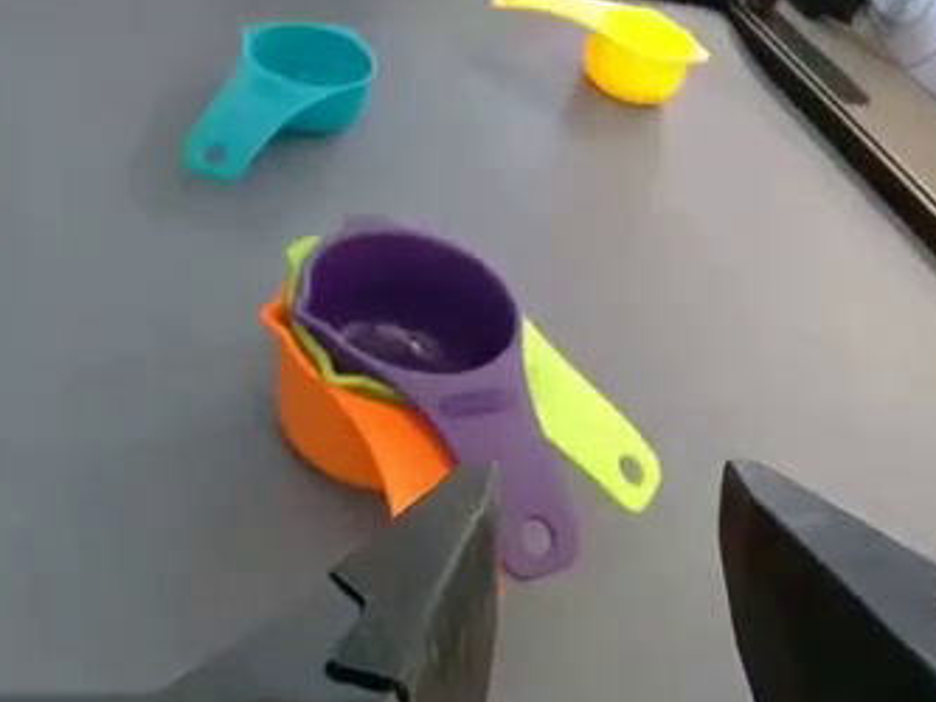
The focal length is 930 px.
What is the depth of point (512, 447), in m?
0.28
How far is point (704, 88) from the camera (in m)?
0.65
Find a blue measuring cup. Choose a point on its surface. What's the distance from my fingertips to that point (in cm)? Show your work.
Where the fingertips would meet: pixel (635, 520), depth ≈ 10.9 cm
Blue measuring cup: pixel (299, 91), depth ≈ 42.8 cm
Ahead = object depth − fingertip depth = 42.8 − 10.9 = 31.9 cm
Right of the fingertips ≈ -12.5 cm
Down from the fingertips ≈ -14.5 cm
Straight-line distance = √(ahead² + right² + down²) = √(31.9² + (-12.5)² + (-14.5)²) = 37.2 cm
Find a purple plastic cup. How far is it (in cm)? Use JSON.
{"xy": [403, 304], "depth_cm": 34.0}
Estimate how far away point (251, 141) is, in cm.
40.6
